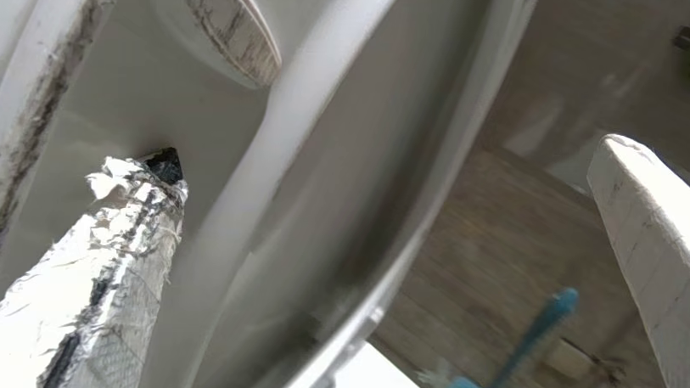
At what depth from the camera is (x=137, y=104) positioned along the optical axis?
11.0cm

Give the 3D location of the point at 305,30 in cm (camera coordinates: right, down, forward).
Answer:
(-0.9, -3.6, 12.3)

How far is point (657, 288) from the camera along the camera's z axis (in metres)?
0.096

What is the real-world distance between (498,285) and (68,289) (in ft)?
3.644

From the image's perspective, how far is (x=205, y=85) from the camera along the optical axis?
11.9 cm

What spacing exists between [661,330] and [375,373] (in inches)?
18.65

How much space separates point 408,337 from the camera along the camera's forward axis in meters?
1.106

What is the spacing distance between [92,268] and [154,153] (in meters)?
0.036

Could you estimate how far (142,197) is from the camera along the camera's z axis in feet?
0.344

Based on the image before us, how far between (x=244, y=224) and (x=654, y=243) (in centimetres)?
8.8

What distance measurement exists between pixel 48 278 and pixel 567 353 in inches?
31.81

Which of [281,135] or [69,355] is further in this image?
[281,135]

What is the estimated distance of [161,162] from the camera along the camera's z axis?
0.382ft

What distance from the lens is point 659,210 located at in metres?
0.098

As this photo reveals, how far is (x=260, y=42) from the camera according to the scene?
0.391 feet

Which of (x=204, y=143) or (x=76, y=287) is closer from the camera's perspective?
(x=76, y=287)

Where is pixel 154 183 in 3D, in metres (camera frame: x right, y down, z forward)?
(-0.038, -0.002, 0.109)

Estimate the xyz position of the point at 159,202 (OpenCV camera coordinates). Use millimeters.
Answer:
(-36, 2, 107)

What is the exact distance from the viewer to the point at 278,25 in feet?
0.400

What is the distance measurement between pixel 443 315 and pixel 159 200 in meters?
1.131

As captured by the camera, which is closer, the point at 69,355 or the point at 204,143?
the point at 69,355
